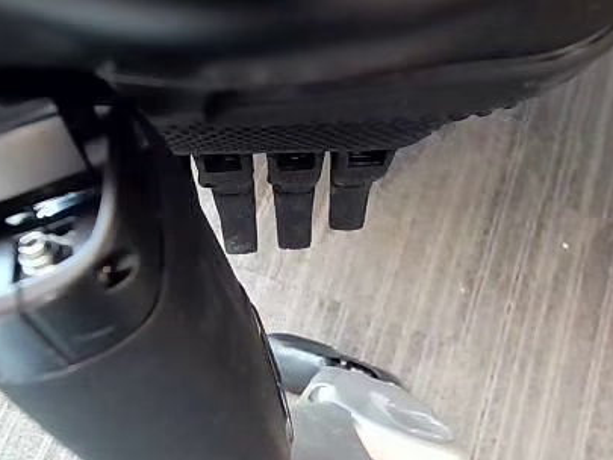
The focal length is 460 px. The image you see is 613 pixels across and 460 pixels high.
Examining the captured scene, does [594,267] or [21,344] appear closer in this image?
[21,344]

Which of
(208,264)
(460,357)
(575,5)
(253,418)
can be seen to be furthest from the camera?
(460,357)

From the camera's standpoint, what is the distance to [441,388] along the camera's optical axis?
1.796 feet

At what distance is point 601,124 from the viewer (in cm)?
60.5

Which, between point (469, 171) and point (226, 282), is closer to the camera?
point (226, 282)

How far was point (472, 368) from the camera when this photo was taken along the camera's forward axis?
0.551 m

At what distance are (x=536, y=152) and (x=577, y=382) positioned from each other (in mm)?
279

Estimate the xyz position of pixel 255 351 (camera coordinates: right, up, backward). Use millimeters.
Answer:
(-11, -27, -101)

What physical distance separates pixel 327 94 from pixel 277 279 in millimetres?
515

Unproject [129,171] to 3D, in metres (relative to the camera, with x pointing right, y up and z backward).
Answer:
(-0.025, 0.008, -0.062)

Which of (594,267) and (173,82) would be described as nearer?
(173,82)

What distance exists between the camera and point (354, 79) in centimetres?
6.2

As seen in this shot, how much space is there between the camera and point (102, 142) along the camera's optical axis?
60 millimetres

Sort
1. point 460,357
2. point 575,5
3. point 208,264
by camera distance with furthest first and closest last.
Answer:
point 460,357, point 208,264, point 575,5

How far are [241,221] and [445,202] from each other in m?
0.470

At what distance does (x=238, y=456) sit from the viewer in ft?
0.366

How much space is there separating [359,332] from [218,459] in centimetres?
46.5

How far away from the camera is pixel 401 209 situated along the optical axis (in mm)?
584

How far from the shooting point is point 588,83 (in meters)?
0.616

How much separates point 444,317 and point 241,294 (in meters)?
0.503

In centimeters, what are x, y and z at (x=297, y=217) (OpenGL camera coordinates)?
(-0.3, 0.5, -16.3)

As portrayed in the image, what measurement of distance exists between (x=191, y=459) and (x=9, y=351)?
0.175 feet

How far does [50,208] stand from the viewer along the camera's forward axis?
0.201ft
